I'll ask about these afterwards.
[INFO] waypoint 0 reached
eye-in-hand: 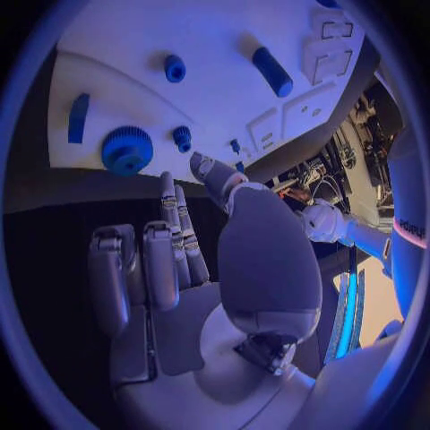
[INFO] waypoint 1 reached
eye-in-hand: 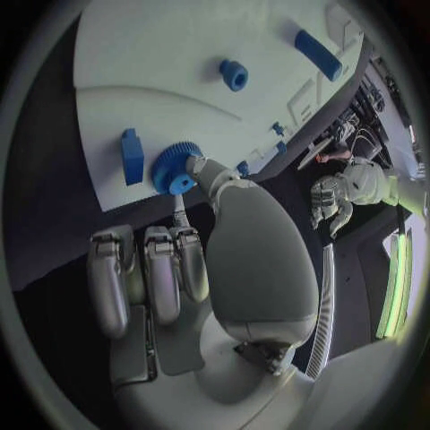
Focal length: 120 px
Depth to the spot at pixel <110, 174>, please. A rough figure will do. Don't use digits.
eight centimetres
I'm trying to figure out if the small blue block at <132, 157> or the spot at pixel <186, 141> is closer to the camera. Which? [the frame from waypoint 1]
the small blue block at <132, 157>
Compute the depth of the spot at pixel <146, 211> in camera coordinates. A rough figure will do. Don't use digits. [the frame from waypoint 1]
eighteen centimetres
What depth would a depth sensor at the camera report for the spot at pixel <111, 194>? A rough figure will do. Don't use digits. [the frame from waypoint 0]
eighteen centimetres
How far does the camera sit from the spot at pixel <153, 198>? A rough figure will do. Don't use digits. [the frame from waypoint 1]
sixteen centimetres
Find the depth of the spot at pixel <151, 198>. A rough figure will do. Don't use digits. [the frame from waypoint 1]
sixteen centimetres
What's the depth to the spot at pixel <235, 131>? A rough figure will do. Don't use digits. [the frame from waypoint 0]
seventeen centimetres
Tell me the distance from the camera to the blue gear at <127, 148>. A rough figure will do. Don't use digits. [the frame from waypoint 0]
ten centimetres
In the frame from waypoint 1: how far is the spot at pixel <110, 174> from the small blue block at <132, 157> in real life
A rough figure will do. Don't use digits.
five centimetres
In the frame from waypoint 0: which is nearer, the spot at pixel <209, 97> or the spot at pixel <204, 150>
the spot at pixel <209, 97>
